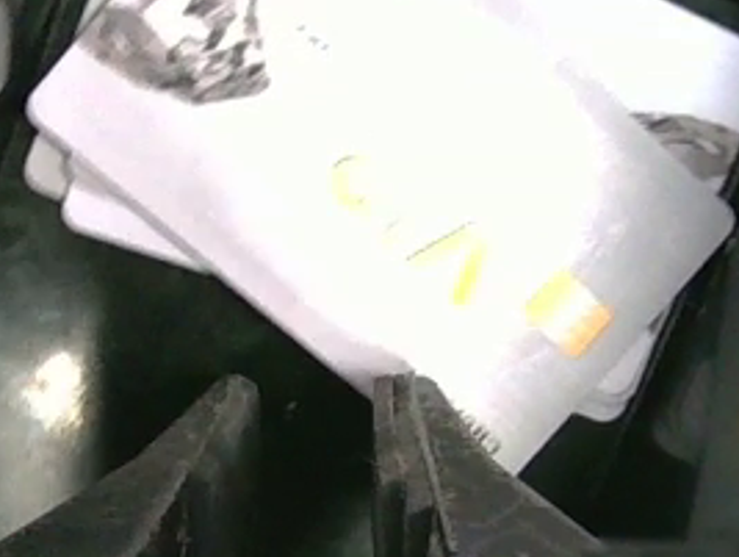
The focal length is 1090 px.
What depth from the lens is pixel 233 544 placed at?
0.431ft

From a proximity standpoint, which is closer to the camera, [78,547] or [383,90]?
[78,547]

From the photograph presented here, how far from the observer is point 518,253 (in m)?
0.154

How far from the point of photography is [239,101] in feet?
0.475

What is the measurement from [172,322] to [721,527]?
0.077 metres

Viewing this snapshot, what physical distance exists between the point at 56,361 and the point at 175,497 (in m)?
0.063

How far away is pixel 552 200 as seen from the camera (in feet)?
0.501

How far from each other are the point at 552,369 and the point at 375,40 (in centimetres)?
5.3

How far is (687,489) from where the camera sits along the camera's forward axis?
14.3 cm

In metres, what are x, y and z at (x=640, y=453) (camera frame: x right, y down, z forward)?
(0.039, 0.025, 0.157)

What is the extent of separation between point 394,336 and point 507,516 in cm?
6.4

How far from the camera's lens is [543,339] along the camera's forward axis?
0.156 metres

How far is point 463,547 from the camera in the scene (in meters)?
0.084

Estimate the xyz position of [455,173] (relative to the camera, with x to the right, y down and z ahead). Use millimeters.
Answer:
(12, -15, 150)

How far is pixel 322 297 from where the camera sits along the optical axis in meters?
0.152

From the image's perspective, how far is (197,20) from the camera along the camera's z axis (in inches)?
5.56

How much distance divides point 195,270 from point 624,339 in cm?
6.2

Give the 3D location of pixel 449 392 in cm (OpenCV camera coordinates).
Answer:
(1.2, 1.6, 15.6)

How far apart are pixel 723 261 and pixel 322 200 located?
59 millimetres
